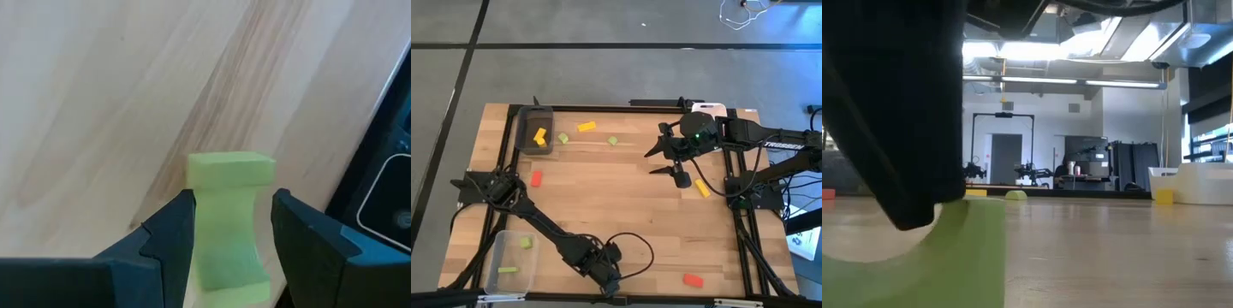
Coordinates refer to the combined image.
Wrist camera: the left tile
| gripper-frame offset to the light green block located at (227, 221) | Left: 0.000 m, then down: 0.009 m, then forward: 0.003 m |
